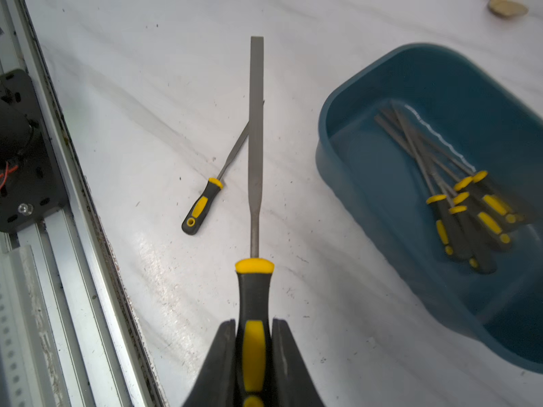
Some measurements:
**Is the spot at (59, 323) less than 8.4 centimeters from the camera? (Y/N)**
N

**If I'm looking through this camera, how far away is the spot at (243, 220), in centimeters?**
about 23.9 centimeters

**What distance separates the spot at (475, 106) from the camera, in centimeters?**
about 24.3 centimeters

**Estimate the distance that separates the spot at (337, 17) and the spot at (59, 323). Measure in centimeters.**
about 47.5 centimeters

**Check if the spot at (255, 329) is closer to camera than the spot at (518, 42). (Y/N)**
Y

